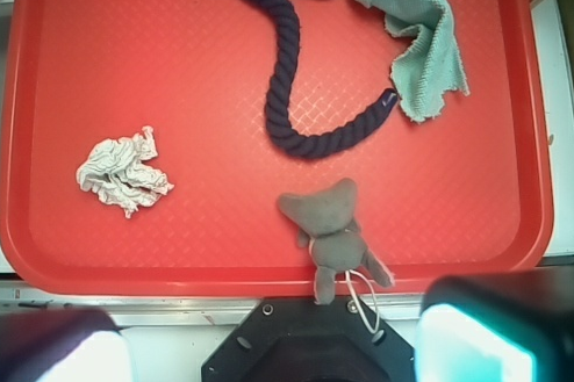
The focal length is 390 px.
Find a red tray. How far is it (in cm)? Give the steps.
Location: (134, 36)
Endpoints: (5, 102), (540, 102)
Apparent size = 540 - 5 = 535 px
Actual size ≈ 40.4 cm
Distance from the camera = focal length * actual size / apparent size = 390 * 40.4 / 535 = 29.5 cm
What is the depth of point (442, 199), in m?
0.28
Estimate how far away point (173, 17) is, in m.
0.29
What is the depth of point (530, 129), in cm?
28.2
